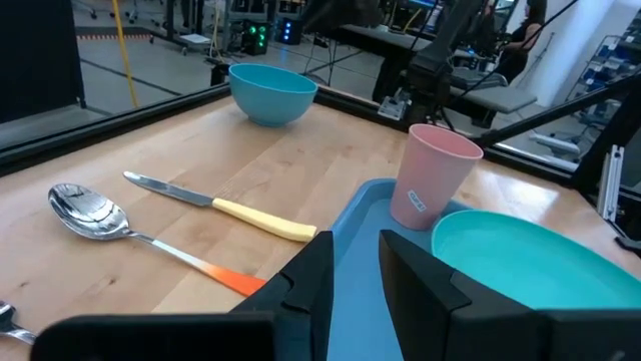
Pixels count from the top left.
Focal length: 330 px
how long is the cup at x=442, y=155 actually, not in the image
A rough figure will do.

about 124 mm

From this photo, how wide is the cup at x=442, y=155? A rough figure will do.

about 66 mm

What's the length of the vector from the tray at x=362, y=329 to the spoon at x=85, y=210? A rough figure will do.

about 235 mm

Compare the spoon at x=85, y=210 with the bowl at x=272, y=91: which one is closer to the camera?

the spoon

